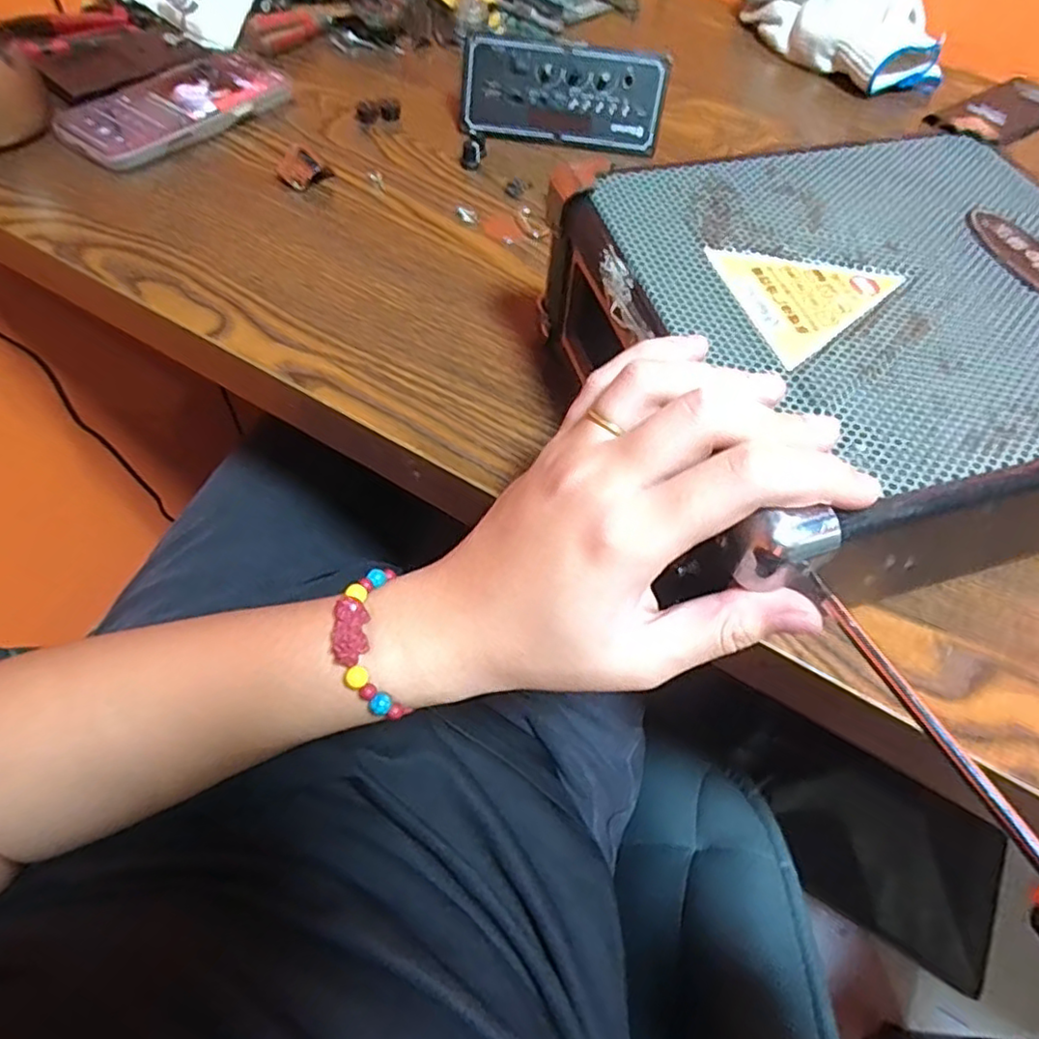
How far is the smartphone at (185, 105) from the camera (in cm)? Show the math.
Edges: (71, 148), (278, 70)
Real size across the view: about 15.9 cm
Apparent size = sqrt((278 - 71)^2 + (148 - 70)^2) = 221 px
Focal length: about 650 px
Depth = focal length * real size / apparent size = 650 * 15.9 / 221 = 46.8 cm
